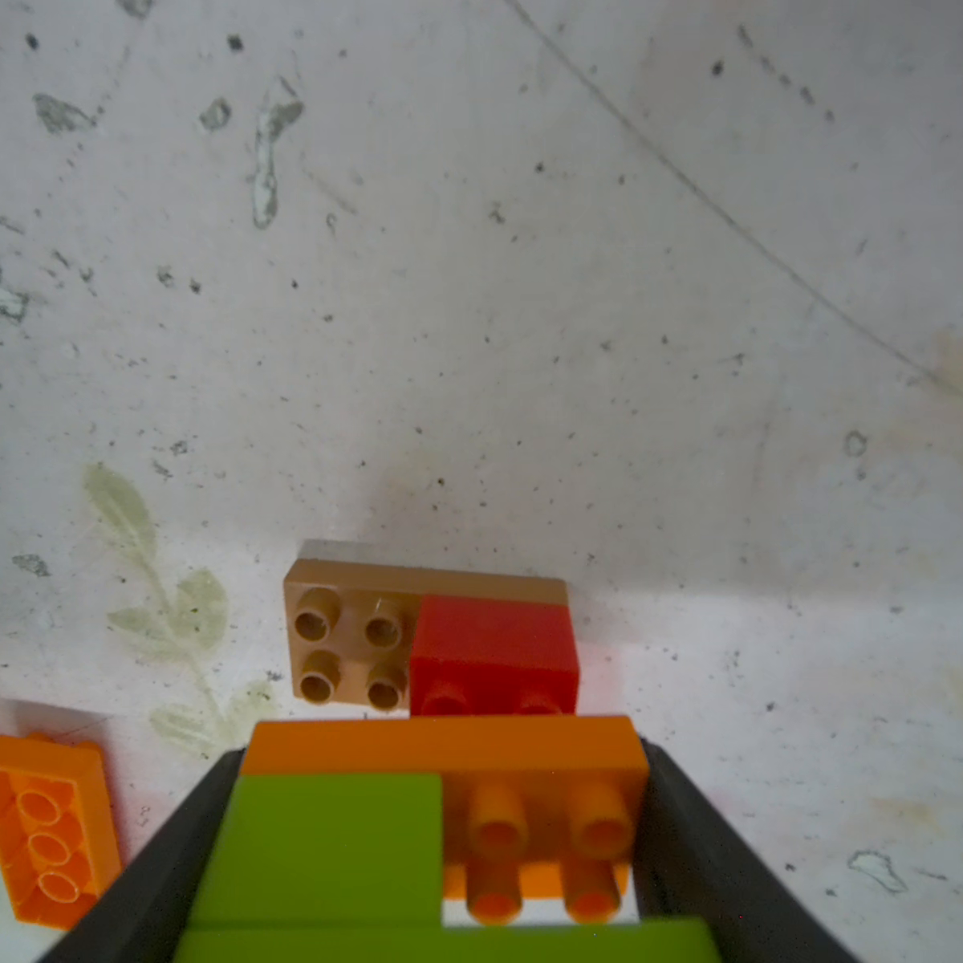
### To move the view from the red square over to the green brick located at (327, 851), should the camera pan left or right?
left

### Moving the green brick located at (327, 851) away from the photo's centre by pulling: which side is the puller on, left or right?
left

